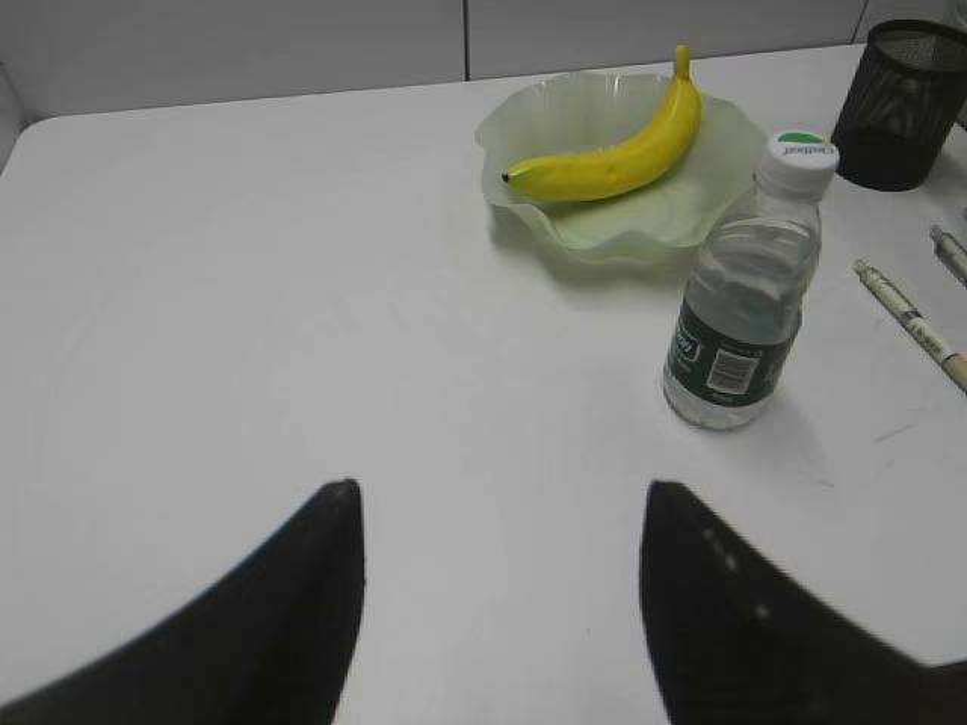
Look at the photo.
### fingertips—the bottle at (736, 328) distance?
Something like 27.5 cm.

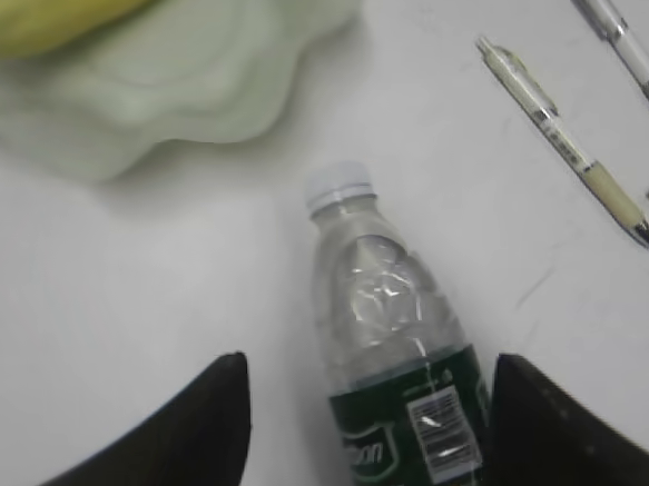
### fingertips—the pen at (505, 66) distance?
Something like 23.8 cm.

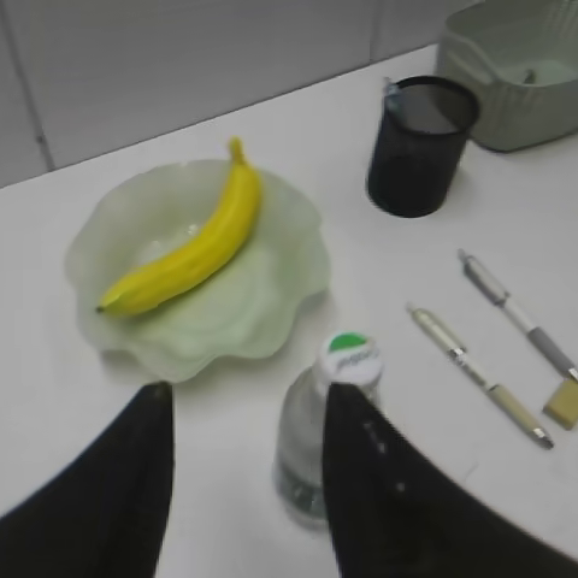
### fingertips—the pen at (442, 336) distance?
Something like 39.1 cm.

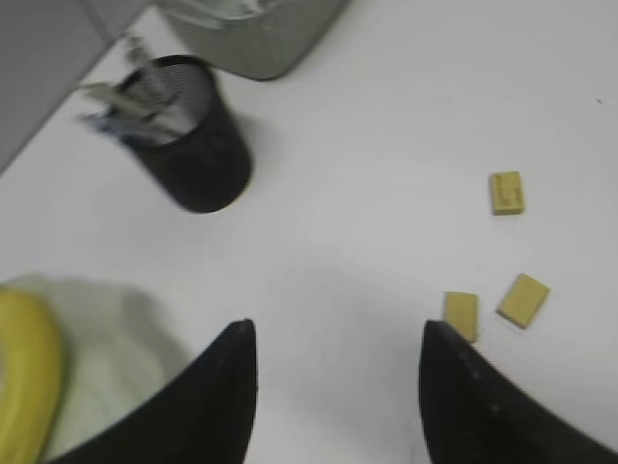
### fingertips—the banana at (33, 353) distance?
Something like 30.6 cm.

